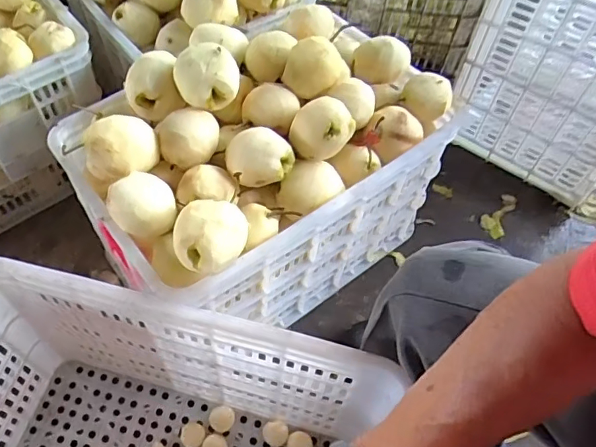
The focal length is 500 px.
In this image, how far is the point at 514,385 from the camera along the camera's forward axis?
1.030 ft

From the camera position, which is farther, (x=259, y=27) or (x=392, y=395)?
(x=259, y=27)

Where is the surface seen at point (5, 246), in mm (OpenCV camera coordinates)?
(-559, 44, 910)

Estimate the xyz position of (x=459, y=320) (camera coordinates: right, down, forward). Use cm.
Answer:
(12.1, 7.4, 39.9)

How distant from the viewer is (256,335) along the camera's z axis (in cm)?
53.4

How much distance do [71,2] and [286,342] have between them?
0.871m

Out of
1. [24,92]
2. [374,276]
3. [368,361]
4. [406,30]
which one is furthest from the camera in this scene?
[406,30]

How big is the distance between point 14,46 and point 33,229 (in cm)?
34.5

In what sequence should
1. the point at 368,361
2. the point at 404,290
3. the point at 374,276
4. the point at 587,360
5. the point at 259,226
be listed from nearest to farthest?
the point at 587,360, the point at 404,290, the point at 368,361, the point at 259,226, the point at 374,276

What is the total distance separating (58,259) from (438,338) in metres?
0.743

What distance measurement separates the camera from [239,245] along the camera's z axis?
0.539 meters

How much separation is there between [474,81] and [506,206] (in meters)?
0.250

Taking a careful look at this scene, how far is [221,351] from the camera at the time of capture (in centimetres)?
59.2

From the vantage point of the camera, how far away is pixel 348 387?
1.861 ft

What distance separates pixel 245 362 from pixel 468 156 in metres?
0.699

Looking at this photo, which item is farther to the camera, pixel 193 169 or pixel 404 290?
pixel 193 169

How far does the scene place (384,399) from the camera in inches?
21.82

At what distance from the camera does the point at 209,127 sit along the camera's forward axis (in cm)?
64.6

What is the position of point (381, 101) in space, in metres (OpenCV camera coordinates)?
(0.113, -0.169, 0.707)

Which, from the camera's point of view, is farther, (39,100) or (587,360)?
(39,100)

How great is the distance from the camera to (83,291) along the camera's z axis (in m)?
0.550

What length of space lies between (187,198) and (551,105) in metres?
0.696

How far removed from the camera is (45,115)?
33.17 inches
